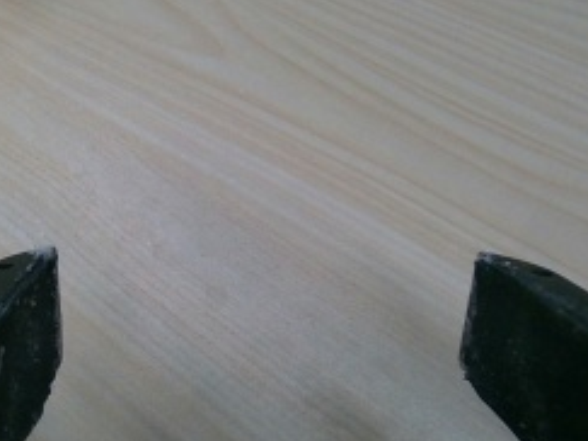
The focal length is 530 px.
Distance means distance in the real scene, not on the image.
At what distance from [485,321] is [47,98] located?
0.146m

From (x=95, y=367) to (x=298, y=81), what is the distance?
0.120 m

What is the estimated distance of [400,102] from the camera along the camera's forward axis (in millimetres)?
192

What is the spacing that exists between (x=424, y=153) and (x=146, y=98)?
0.094m

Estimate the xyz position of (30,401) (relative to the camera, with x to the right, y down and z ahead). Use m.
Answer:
(-0.042, 0.029, 0.078)

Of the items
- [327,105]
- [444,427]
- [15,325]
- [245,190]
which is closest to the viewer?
[15,325]

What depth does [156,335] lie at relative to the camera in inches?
5.10

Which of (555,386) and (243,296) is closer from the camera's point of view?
(555,386)

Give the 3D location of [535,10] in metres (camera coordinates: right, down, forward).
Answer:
(0.097, -0.086, 0.236)

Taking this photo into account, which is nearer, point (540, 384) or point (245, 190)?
point (540, 384)

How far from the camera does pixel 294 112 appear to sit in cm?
18.1

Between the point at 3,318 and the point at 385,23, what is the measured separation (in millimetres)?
190

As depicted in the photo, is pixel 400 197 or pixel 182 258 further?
pixel 400 197

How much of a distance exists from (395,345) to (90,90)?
0.411ft

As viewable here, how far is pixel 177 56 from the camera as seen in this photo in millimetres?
187

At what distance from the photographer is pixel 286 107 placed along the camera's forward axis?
0.182 meters

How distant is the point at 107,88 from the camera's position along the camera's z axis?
0.566 ft

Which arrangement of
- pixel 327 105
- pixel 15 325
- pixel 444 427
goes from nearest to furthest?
pixel 15 325 → pixel 444 427 → pixel 327 105

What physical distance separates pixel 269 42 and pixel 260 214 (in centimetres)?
7.8

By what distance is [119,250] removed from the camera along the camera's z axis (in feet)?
0.461

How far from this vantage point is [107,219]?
0.145 metres

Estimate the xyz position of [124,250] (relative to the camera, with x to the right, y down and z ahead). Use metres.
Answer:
(-0.047, 0.008, 0.141)

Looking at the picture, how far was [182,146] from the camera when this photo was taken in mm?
164
